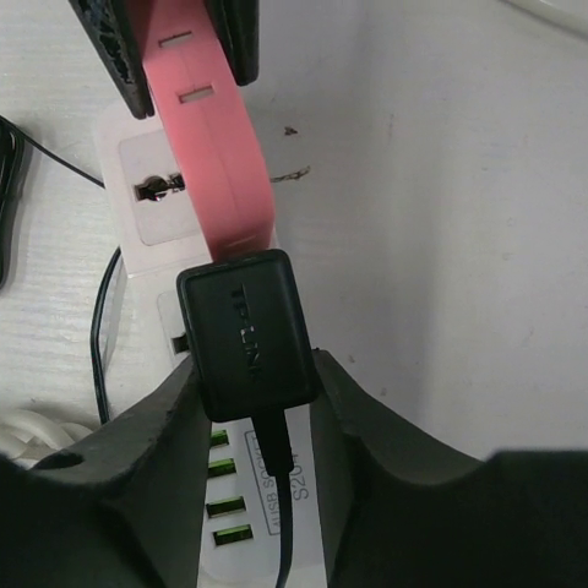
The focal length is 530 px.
1. Suppose the image is mirrored top-to-bottom; is the long white plastic power strip seen at (143,184) then positioned higher in it than the black boxy plastic power adapter seen at (245,324)?
No
2. Nudge the long white plastic power strip seen at (143,184) a little rightward in the picture: are the black boxy plastic power adapter seen at (245,324) and the long white plastic power strip seen at (143,184) then further apart or closer together?
Closer together
3. Does a tool sliding straight from the black boxy plastic power adapter seen at (245,324) to the long white plastic power strip seen at (143,184) move toward the image's right edge?
No
4. Scanning the photo from top to bottom, which of the black boxy plastic power adapter seen at (245,324) or the long white plastic power strip seen at (143,184) would you reach first?
The long white plastic power strip
